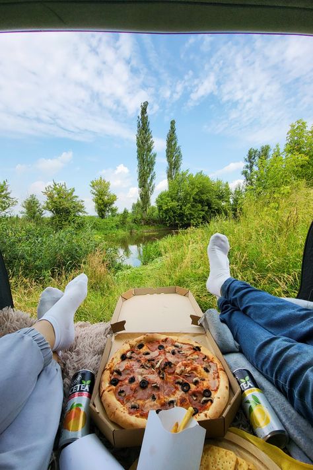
- Find the real distance, not the image one, between the pizza at (x=162, y=380) and the pizza box at (x=166, y=322). Measure in m. A rough figure will do.
- Approximately 0.32 metres.
- Compute the depth of the lemon ice tea can at (x=259, y=410) in camera coordinates. Measure in m. A rough figure will do.
- Approximately 0.52 metres.
- From where this photo was taken, how far away is pixel (x=142, y=348) (m)? A rough figure will do.
- Looks like 0.69 metres.
- What's the depth to the white sock at (x=67, y=312) (m)? A rough figure will do.
- Its depth is about 0.80 metres.
- What's the additional depth of the pizza box at (x=166, y=322) compared with the pizza at (x=162, y=380) (m)? A rough figure will do.
- Close to 0.32 metres.
